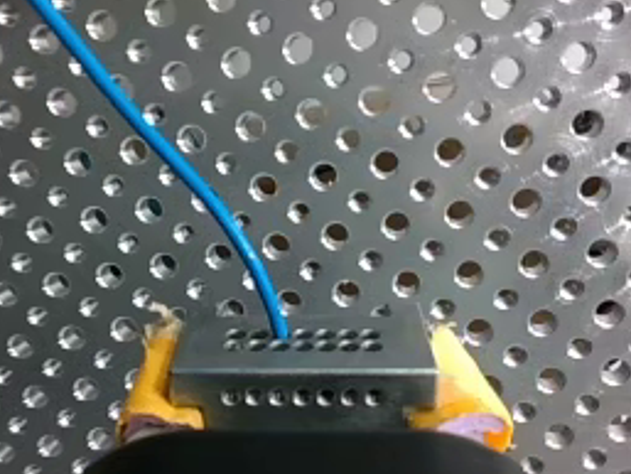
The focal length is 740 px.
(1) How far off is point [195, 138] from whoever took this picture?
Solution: About 243 mm
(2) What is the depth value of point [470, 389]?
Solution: About 123 mm
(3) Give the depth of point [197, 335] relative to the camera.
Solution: About 128 mm
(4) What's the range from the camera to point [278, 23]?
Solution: About 228 mm
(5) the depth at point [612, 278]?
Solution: About 235 mm
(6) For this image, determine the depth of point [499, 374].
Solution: About 245 mm
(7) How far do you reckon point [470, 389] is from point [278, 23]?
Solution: About 144 mm
